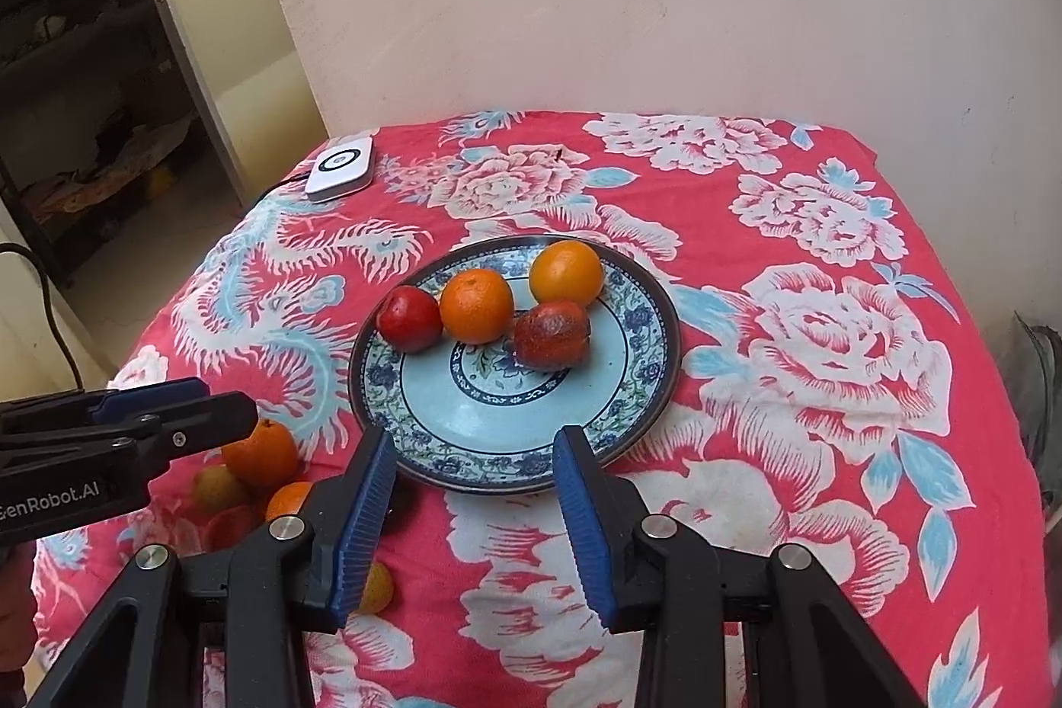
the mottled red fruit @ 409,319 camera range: 0.21 m
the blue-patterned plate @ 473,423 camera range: 0.19 m
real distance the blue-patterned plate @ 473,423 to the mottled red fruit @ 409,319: 0.06 m
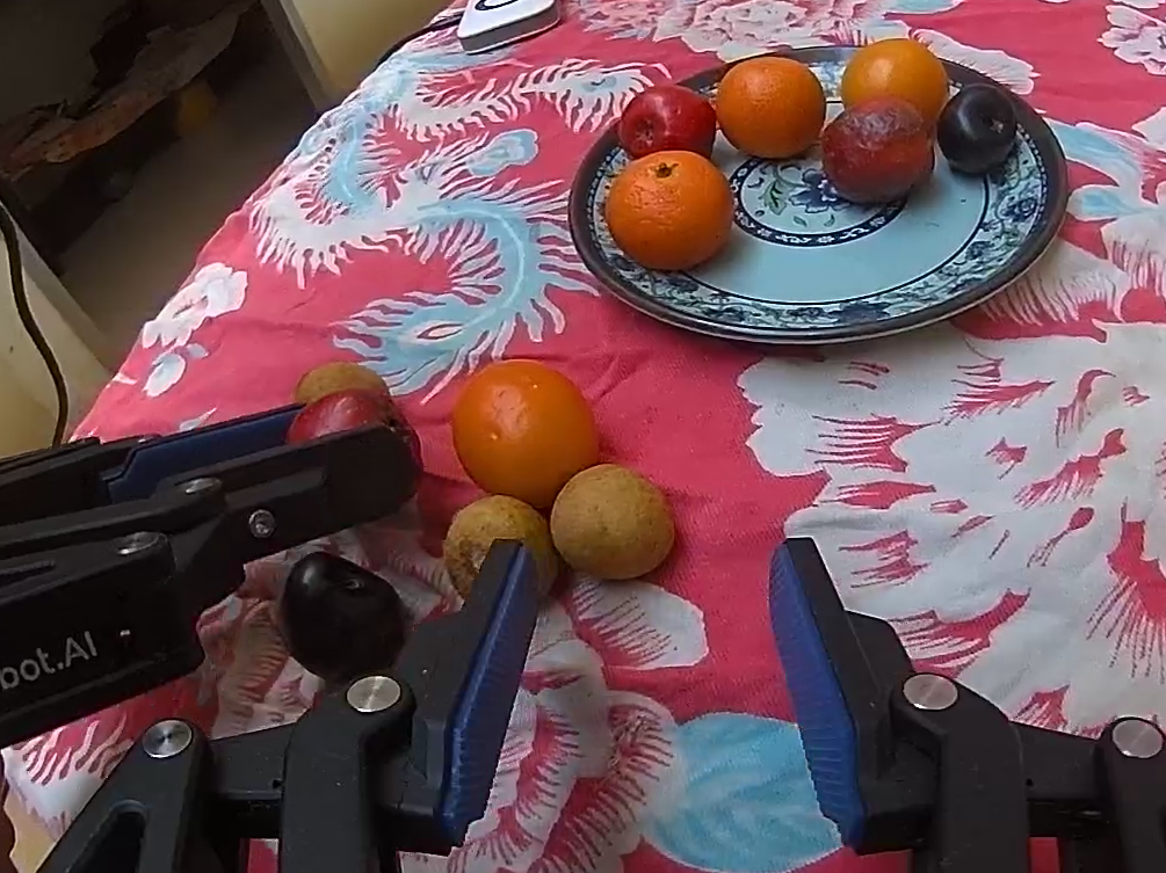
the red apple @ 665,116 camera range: 0.21 m
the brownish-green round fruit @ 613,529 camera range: 0.13 m
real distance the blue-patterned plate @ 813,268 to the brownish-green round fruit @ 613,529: 0.09 m
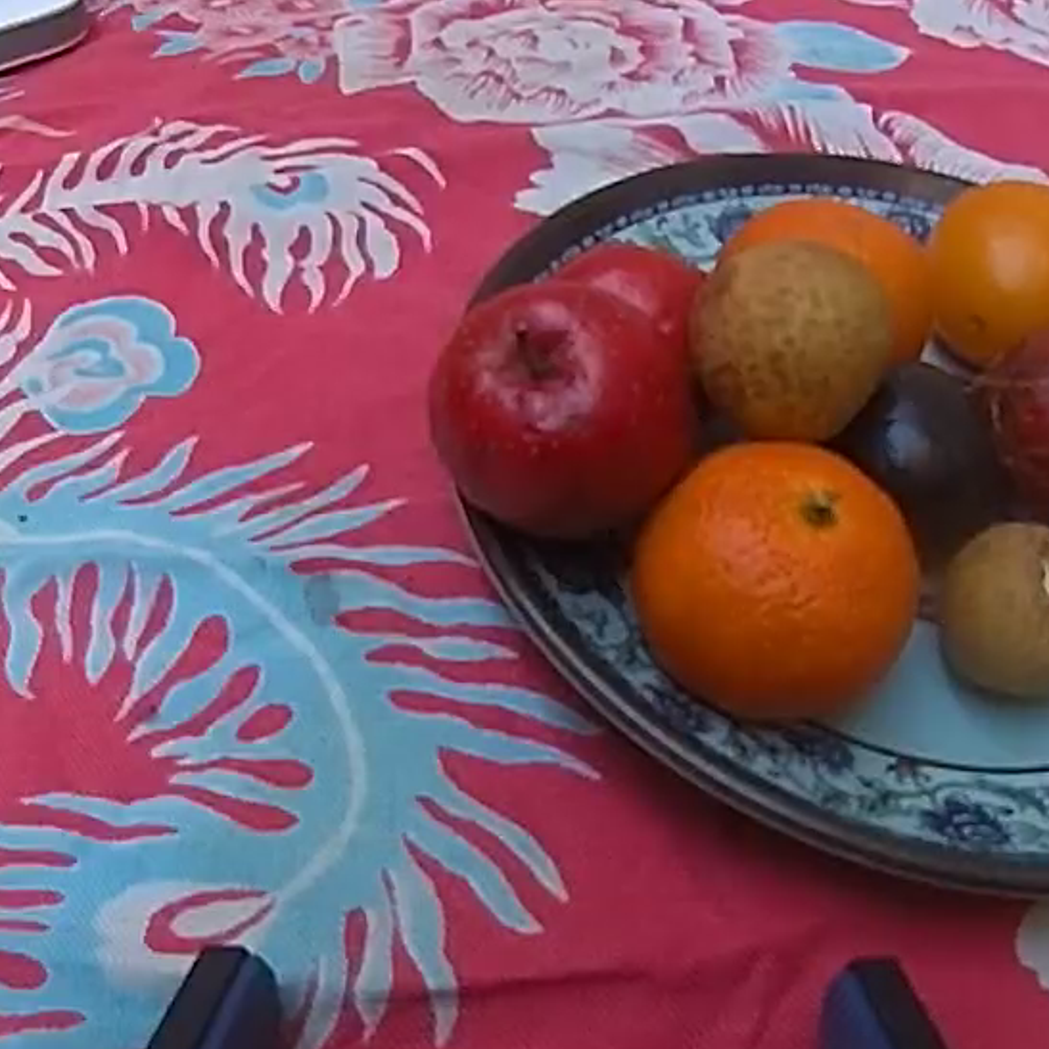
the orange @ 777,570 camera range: 0.13 m
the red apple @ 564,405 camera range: 0.13 m
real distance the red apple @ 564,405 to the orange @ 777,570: 0.03 m
